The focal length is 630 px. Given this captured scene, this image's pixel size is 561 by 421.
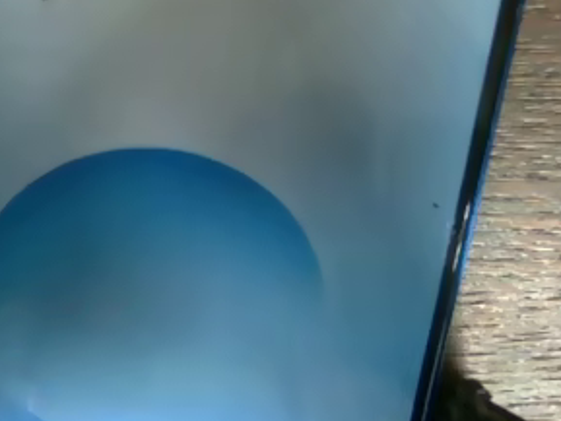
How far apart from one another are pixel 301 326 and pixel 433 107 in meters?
0.032

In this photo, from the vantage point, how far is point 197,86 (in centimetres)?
6.9

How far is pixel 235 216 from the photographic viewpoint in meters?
0.077

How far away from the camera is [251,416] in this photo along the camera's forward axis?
0.292 feet

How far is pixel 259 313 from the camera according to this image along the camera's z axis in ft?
0.271

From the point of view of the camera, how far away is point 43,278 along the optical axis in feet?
0.247

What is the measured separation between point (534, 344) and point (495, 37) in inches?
1.97

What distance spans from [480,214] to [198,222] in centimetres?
3.9

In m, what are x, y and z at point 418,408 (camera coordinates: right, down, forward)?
(0.019, 0.028, 0.095)

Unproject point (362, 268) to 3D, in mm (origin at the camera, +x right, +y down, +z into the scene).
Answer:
(10, 7, 83)

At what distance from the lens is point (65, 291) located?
0.251 ft

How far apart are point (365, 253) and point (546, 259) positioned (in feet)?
0.098

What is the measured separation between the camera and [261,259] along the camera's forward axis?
0.261 ft

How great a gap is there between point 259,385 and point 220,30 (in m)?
0.047

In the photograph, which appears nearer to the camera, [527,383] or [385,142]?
[385,142]

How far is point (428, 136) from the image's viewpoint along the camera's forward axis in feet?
0.254

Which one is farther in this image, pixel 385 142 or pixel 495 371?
pixel 495 371

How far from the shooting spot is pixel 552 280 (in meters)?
0.098

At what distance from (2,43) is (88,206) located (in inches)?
0.83

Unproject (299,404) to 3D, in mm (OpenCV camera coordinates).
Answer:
(2, 27, 90)

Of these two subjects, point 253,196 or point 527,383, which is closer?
point 253,196
